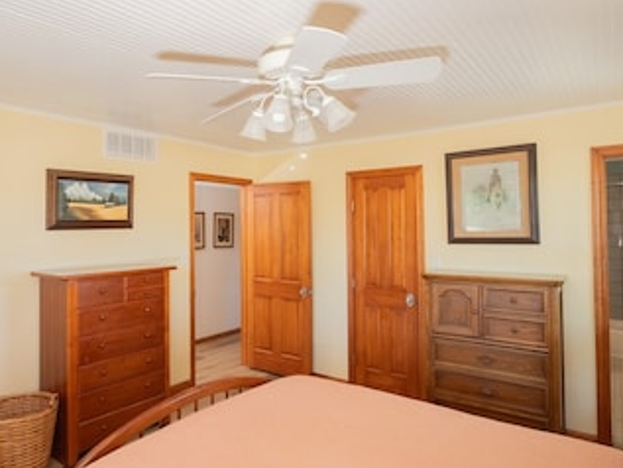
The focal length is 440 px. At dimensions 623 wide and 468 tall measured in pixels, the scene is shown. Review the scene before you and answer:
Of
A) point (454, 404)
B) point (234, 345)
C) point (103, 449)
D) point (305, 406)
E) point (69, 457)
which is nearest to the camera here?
point (103, 449)

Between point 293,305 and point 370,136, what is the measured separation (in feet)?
5.97

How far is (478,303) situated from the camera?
11.2 feet

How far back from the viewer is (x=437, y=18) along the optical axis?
5.97 ft

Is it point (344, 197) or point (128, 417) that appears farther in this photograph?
point (344, 197)

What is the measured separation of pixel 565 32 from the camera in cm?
207

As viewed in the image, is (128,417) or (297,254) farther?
(297,254)

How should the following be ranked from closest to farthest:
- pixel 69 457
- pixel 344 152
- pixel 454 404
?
pixel 69 457, pixel 454 404, pixel 344 152

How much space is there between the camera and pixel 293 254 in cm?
446

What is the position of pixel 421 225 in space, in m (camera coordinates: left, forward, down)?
(-0.88, 3.93, -0.08)

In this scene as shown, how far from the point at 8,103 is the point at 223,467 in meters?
2.65

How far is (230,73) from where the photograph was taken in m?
2.30

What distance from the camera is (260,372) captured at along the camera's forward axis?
4.73 meters

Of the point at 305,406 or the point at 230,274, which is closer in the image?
the point at 305,406

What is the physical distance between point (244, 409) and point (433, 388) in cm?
199

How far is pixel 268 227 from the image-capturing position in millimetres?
4616

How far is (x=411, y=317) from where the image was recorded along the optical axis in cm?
396

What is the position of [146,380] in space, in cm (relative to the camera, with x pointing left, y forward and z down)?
(127, 318, 110)

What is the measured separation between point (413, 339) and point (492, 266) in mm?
872

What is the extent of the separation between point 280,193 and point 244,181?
41 centimetres

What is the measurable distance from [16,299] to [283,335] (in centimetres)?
255

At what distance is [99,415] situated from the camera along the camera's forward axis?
9.31 ft

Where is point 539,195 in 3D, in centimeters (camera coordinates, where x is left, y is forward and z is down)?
(-164, 356, -30)
